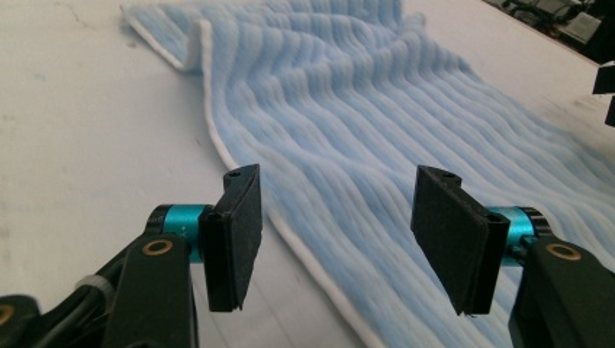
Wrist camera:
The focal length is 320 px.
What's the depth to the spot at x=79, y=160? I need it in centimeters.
From the lens, the spot at x=79, y=160 is about 14.4 cm away.
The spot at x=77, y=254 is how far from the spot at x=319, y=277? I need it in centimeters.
The spot at x=77, y=254 lies at a distance from the spot at x=319, y=277 of about 9.4 cm.
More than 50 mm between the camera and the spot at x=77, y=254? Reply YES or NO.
YES
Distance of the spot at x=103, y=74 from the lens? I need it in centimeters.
The spot at x=103, y=74 is at a depth of 18.6 cm.
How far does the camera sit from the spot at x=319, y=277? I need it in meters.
The spot at x=319, y=277 has a depth from the camera of 0.133 m.
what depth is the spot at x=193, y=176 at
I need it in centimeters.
The z-distance from the camera to the spot at x=193, y=176 is 15.3 cm.
